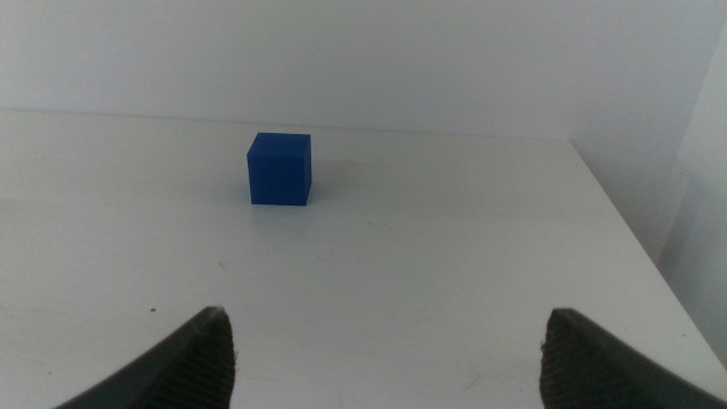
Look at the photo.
Along the tool axis, the blue cube sits beyond the tool tip by 33.5 centimeters.
The lateral offset of the blue cube from the gripper fingertips is 8.0 centimeters left.
